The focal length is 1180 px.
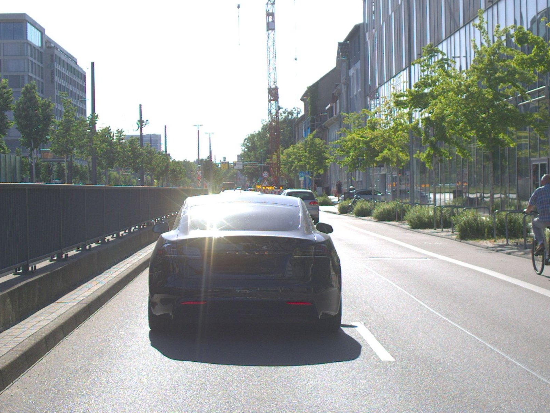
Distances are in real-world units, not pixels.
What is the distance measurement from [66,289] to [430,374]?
19.4 ft

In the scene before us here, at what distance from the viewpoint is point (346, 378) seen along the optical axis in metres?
9.35

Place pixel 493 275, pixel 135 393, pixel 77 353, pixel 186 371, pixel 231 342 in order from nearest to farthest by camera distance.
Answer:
pixel 135 393
pixel 186 371
pixel 77 353
pixel 231 342
pixel 493 275

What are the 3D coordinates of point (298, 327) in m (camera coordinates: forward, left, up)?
(11.28, -0.23, -1.15)

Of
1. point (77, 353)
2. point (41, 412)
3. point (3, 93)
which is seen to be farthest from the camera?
point (3, 93)

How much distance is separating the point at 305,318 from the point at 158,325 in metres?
1.52

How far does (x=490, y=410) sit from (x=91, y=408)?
106 inches

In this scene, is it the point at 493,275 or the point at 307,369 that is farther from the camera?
the point at 493,275

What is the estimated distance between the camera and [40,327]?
11.1m

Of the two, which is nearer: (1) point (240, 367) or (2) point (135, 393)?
(2) point (135, 393)

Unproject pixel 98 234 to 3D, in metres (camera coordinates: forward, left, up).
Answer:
(18.51, 2.78, -0.44)

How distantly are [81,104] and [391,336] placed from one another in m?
54.4

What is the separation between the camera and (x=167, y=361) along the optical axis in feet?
33.6

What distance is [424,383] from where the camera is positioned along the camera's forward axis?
353 inches

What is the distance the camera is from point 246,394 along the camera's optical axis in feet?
27.7

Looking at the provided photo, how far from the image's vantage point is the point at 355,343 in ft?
37.5

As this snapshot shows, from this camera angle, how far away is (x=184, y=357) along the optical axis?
1026cm

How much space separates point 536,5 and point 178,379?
38103 mm

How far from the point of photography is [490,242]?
32065 mm

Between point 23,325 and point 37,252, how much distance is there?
7.21 ft

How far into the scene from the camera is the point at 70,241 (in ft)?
51.6

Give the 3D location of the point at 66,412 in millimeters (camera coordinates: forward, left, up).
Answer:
(7702, 1366, -1335)

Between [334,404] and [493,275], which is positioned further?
[493,275]
